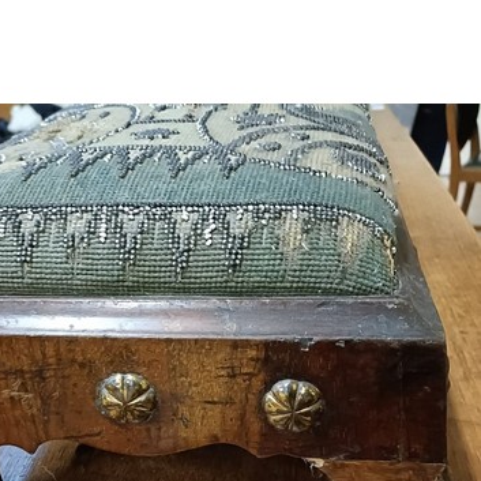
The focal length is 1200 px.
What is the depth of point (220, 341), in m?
0.523
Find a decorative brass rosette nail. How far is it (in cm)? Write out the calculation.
Location: (293, 405)
Edges: (263, 404), (323, 406)
Size in the image = sqrt((323 - 263)^2 + (406 - 404)^2) = 60 px
Real size ≈ 2.6 cm
Distance = focal length * real size / size in the image = 1200 * 2.6 / 60 = 52.0 cm
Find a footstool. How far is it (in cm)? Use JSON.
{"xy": [156, 316], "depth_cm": 53.1}
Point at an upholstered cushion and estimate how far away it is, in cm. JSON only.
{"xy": [158, 207], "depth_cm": 53.9}
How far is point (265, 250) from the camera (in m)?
0.525
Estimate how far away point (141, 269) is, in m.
0.533
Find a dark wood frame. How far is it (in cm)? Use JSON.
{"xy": [188, 383], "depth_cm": 53.8}
